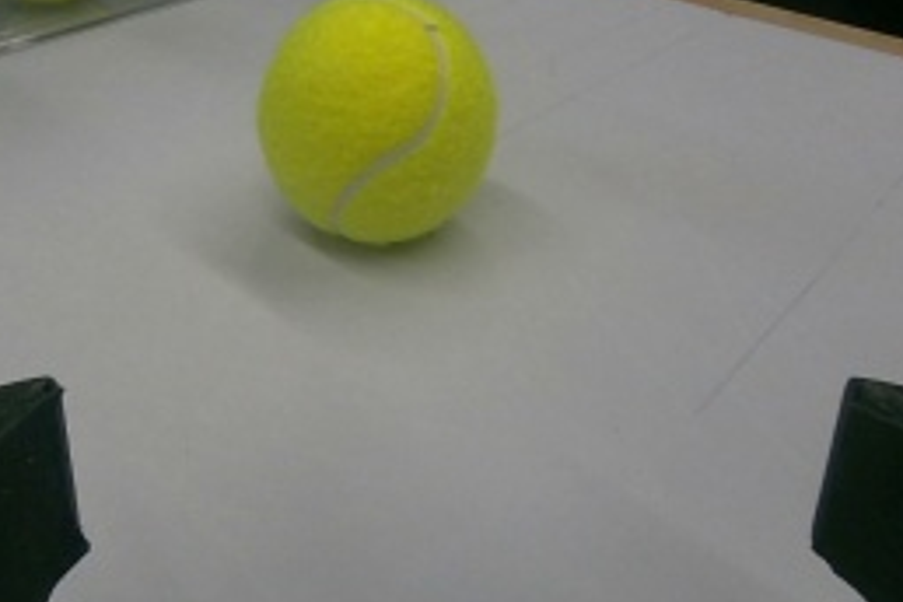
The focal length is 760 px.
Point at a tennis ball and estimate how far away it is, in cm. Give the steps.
Pixel: (379, 89)
Opposite edges: (260, 117), (495, 117)
Apparent size = 495 − 260 = 235 px
Physical size ≈ 6.1 cm
Depth = focal length × physical size ÷ apparent size = 760 × 6.1 ÷ 235 = 19.7 cm
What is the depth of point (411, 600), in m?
0.142
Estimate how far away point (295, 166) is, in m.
0.196
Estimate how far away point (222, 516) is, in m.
0.155
